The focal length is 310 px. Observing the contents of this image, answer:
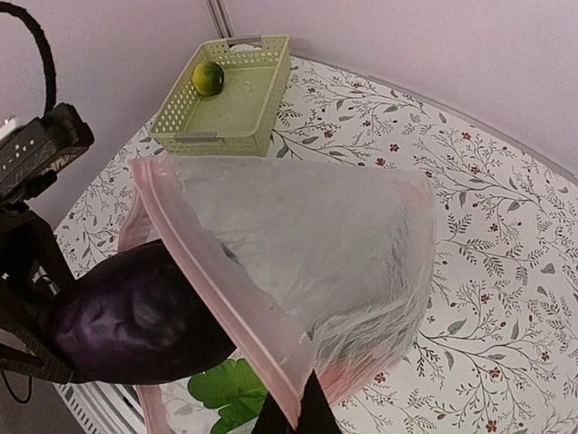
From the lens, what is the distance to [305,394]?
0.071 m

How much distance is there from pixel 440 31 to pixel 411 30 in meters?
0.055

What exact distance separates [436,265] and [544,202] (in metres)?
0.247

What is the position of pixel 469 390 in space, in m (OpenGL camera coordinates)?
(0.235, -0.227, -0.312)

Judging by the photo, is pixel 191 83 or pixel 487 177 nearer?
pixel 487 177

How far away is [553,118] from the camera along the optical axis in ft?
1.257

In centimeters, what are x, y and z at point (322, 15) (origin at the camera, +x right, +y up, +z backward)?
(6.8, 40.8, -53.6)

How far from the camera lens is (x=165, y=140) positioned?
19.44 inches

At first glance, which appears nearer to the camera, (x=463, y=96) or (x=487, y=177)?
(x=487, y=177)

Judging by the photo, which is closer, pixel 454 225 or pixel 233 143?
pixel 454 225

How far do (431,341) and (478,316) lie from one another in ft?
0.256

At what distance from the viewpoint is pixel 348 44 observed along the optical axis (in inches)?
22.24

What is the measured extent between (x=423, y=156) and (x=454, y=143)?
7.2 cm

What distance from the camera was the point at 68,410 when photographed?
0.367 meters

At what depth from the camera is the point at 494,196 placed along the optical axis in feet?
1.395

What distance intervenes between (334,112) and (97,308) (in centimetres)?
52.6

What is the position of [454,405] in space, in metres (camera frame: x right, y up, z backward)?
(0.213, -0.243, -0.309)

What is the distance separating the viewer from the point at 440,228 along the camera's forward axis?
0.420 meters

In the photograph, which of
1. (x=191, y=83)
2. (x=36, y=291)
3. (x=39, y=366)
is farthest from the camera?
(x=191, y=83)

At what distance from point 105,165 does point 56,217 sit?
0.171 metres

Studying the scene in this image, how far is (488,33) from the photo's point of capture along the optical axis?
1.176 ft

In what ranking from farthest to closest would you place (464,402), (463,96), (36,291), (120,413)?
(463,96)
(120,413)
(464,402)
(36,291)

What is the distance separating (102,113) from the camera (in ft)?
1.892
